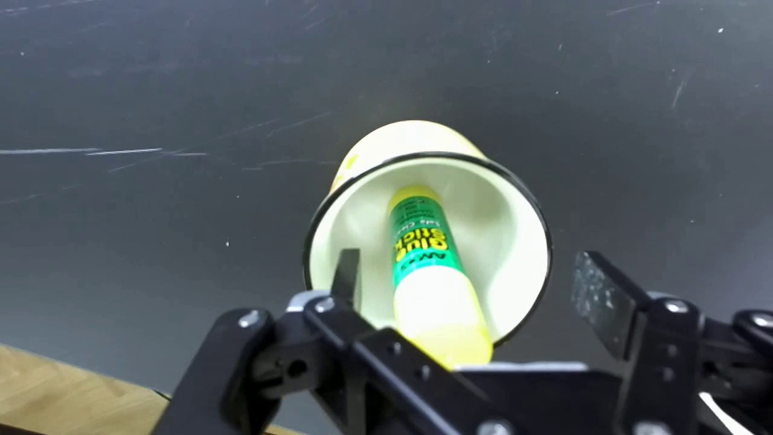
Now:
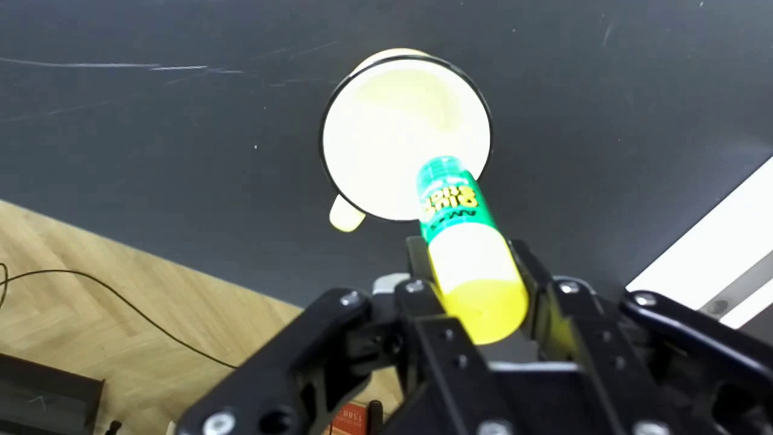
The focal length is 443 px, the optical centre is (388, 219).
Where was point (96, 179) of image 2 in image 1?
[27, 288]
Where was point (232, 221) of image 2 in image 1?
[202, 331]
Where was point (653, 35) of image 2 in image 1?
[737, 92]
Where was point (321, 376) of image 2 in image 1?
on the gripper
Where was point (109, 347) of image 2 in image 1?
[97, 408]
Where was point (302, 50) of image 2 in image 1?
[284, 125]
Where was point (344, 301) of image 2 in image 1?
on the gripper
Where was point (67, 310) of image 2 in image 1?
[52, 369]
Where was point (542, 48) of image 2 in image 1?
[593, 113]
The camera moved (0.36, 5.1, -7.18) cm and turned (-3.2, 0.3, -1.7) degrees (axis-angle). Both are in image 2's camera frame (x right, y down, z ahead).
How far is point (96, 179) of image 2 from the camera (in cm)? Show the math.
Match in image 1: (27, 288)
Lens distortion: small
Corrected for the turn = (27, 288) rotated by (3.2, -0.3, 1.7) degrees = (24, 252)
Parallax in y = 252 - 179 = 73 px
Pixels from centre = 252 - 219 = 33 px
Depth = (focal length * move down - pixels from centre * move ahead) / parallax = (443 * 5.1 - 33 * (-7.18)) / 73 = (2259.3 - (-236.94)) / 73 = 2496.24 / 73 = 34.2 cm
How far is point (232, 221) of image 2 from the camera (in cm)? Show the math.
Match in image 1: (202, 331)
Lens distortion: small
Corrected for the turn = (202, 331) rotated by (3.2, -0.3, 1.7) degrees = (199, 300)
Parallax in y = 300 - 221 = 79 px
Pixels from centre = 300 - 219 = 81 px
Depth = (focal length * move down - pixels from centre * move ahead) / parallax = (443 * 5.1 - 81 * (-7.18)) / 79 = (2259.3 - (-581.58)) / 79 = 2840.88 / 79 = 36.0 cm
